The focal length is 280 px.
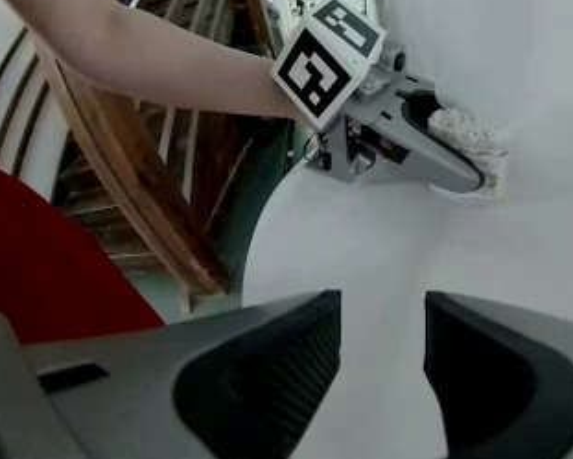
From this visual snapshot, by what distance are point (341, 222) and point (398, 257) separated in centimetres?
6.7

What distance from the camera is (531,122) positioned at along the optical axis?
9.97 inches

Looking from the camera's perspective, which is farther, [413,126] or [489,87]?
[489,87]

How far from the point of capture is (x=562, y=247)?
151mm

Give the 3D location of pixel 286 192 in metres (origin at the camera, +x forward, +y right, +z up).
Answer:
(0.316, -0.001, 0.040)

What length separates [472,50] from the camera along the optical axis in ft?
2.473

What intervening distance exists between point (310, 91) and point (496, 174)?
16.2 cm

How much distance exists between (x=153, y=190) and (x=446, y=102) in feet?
2.918

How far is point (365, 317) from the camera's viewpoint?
0.640 ft

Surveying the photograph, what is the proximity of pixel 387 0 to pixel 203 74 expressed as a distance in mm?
2991

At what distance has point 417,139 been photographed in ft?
0.586

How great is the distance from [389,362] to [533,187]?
0.207 meters

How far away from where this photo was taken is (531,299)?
0.479ft

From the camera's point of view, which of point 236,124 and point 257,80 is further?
point 236,124

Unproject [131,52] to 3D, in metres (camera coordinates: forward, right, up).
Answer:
(0.243, -0.167, 0.160)

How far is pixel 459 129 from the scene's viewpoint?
0.573ft

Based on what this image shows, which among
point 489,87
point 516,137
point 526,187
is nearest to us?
point 526,187

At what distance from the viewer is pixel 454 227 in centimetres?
20.9

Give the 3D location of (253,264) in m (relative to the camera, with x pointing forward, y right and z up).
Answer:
(0.265, -0.030, -0.031)

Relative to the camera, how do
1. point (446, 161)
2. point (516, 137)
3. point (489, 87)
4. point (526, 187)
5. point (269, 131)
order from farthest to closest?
point (269, 131), point (489, 87), point (516, 137), point (526, 187), point (446, 161)

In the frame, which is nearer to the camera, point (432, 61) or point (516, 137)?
point (516, 137)

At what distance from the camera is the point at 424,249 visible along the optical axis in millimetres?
208

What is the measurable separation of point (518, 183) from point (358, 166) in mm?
163
